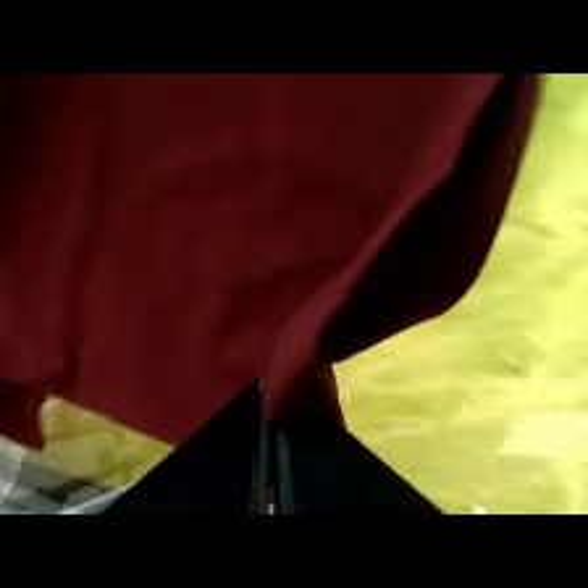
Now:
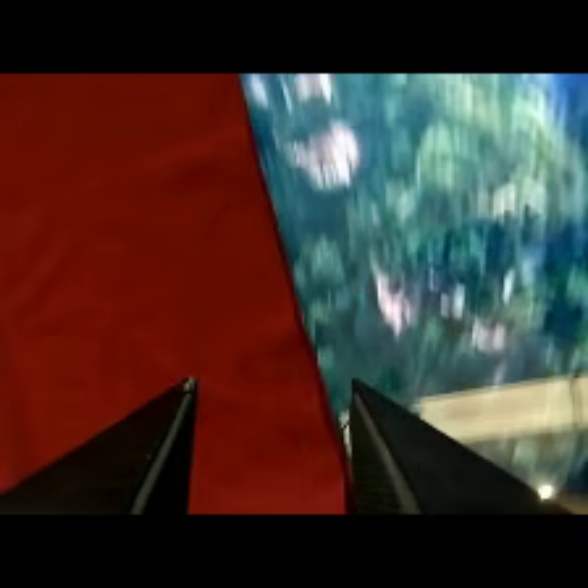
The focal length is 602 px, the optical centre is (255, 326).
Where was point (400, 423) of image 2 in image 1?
on the gripper
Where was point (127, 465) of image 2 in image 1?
on the gripper
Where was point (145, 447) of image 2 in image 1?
on the gripper
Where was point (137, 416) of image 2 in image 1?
on the gripper
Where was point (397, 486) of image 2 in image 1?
on the gripper
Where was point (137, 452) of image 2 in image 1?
on the gripper
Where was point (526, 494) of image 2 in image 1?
on the gripper
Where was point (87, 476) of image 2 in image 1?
on the gripper
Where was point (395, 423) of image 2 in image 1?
on the gripper
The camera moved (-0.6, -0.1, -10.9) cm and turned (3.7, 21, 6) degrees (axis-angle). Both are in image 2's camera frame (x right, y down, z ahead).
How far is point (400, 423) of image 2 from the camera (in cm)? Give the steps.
Same point in image 1: it moves with the camera, so can't triangulate
Estimated depth ≈ 13.5 cm
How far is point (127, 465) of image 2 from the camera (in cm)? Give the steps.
Same point in image 1: it moves with the camera, so can't triangulate
Estimated depth ≈ 11.2 cm
